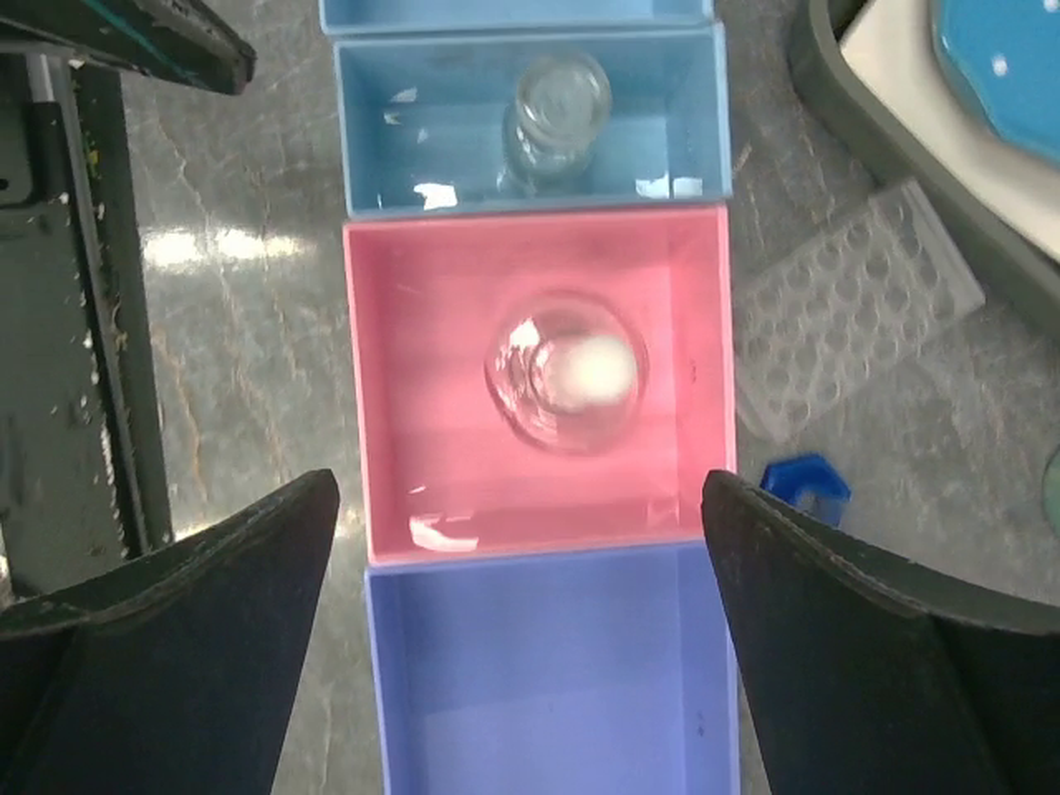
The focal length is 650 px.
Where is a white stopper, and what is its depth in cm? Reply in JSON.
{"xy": [593, 371], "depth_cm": 24.5}
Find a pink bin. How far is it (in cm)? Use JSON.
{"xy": [457, 487], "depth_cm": 35.5}
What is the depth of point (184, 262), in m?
0.34
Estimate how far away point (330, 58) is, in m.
0.34
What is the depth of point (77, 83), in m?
0.34
